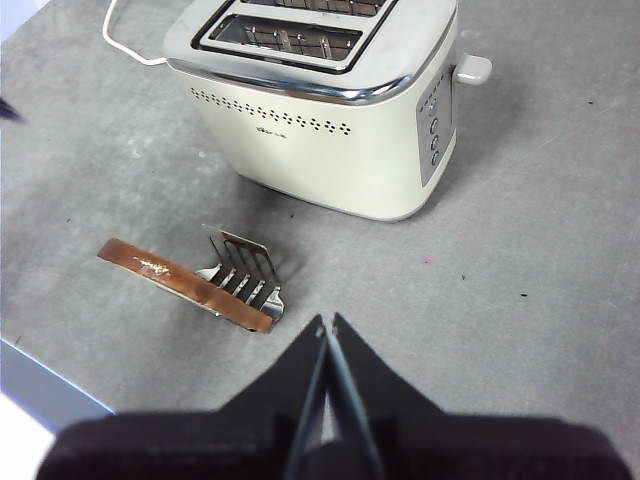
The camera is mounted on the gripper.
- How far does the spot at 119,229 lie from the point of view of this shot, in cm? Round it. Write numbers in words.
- Fifty-four centimetres
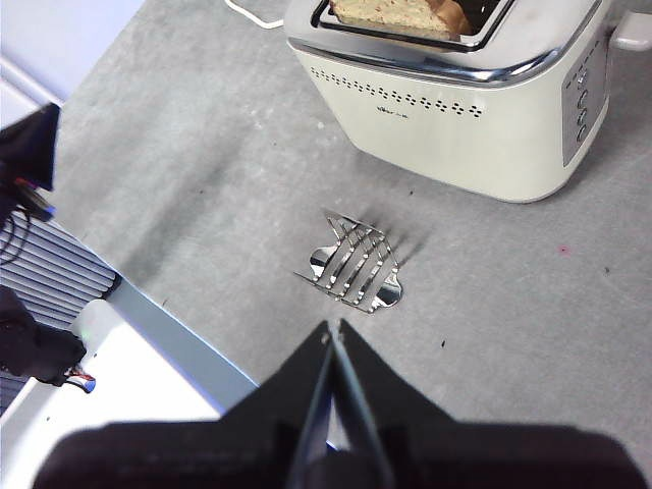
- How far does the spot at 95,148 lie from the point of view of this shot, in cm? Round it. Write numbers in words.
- Seventy-seven centimetres
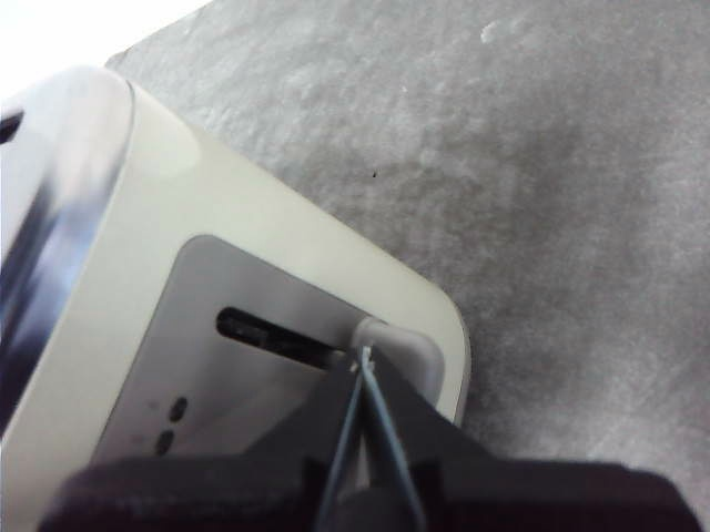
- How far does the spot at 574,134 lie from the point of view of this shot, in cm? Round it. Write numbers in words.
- Twenty-four centimetres
